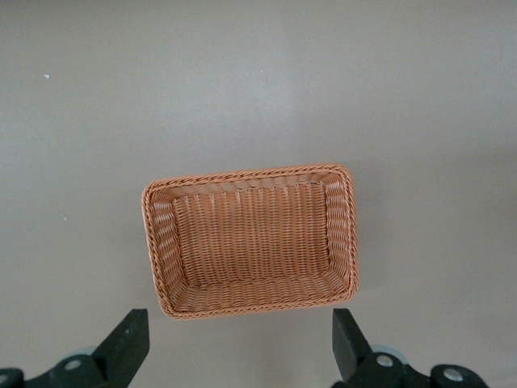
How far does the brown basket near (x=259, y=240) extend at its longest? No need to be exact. 34 cm
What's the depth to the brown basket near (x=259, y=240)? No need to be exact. 58 cm
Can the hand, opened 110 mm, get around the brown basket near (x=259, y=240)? No
